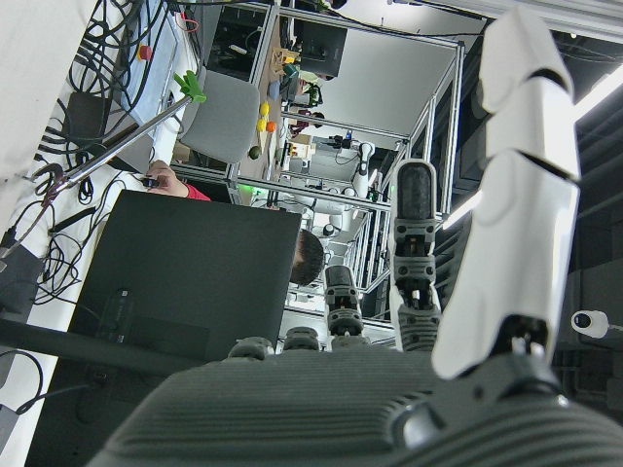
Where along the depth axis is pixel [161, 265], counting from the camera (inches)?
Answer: 28.1 inches
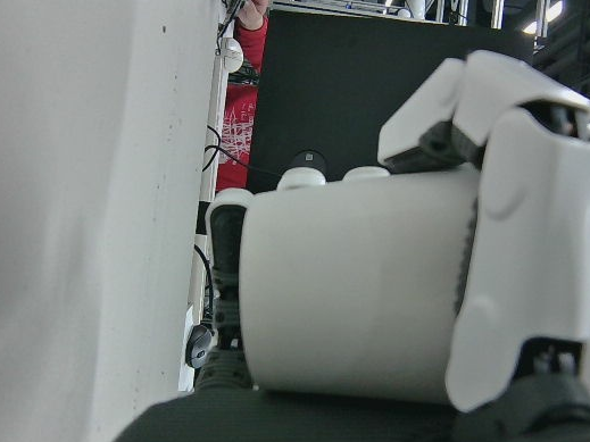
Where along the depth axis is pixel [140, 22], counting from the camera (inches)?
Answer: 9.0 inches
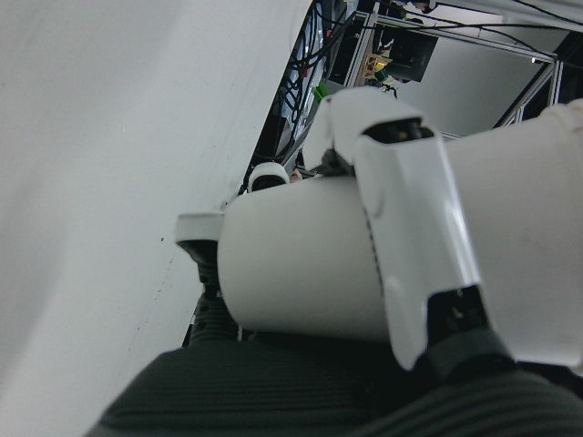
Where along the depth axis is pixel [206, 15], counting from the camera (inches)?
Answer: 12.9 inches
